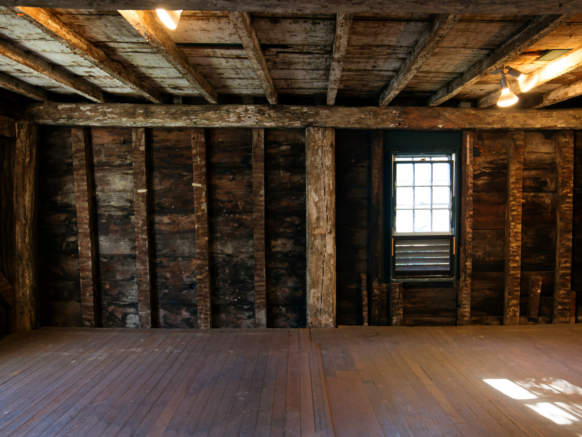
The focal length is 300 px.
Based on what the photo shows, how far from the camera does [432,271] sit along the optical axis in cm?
324

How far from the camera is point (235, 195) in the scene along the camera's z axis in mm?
3173

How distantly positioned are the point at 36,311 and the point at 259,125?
303 centimetres

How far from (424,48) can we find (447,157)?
163 cm

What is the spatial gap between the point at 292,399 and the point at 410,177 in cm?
246

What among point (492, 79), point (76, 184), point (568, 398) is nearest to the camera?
point (568, 398)

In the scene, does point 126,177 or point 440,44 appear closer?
point 440,44

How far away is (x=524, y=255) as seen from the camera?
127 inches

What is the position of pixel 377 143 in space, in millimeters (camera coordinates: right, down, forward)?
(912, -789, 3124)

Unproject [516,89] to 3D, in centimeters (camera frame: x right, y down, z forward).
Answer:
(182, -104, 237)

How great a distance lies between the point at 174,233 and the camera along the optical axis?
3.20 meters

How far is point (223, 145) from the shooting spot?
3.16 m

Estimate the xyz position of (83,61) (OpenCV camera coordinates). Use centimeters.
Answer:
(-158, -119, 228)

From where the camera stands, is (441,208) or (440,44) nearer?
(440,44)

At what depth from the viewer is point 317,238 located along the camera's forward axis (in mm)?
2994

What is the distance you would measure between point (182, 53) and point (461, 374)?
10.4 feet

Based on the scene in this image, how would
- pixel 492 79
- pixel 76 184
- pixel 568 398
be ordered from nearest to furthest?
pixel 568 398
pixel 492 79
pixel 76 184

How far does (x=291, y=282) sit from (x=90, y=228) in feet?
7.18

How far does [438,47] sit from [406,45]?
0.24 metres

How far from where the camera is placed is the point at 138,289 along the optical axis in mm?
3178

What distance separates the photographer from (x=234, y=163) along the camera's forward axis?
10.4ft

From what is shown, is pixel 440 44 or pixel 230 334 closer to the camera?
pixel 440 44

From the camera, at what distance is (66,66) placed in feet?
7.84
